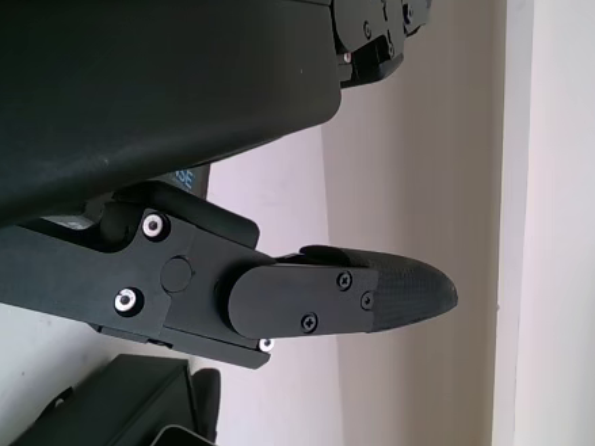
### What's the length of the vector from point (264, 420) to point (571, 119), in cm?
37.7

### the camera and point (264, 420) more than 20cm apart?
Yes

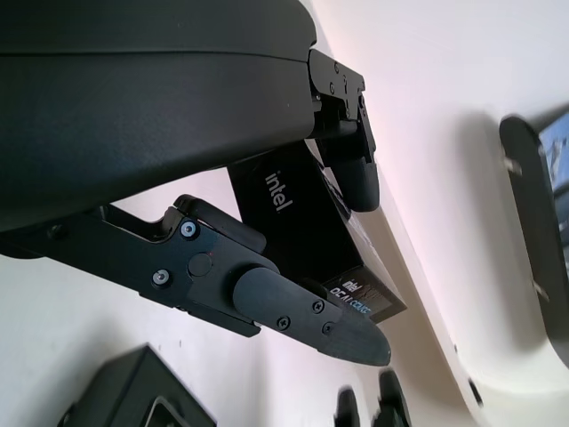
### What's the length of the vector from point (22, 378) to point (465, 151), in cm?
56.8

### the camera and point (465, 151) more than 40cm apart?
Yes

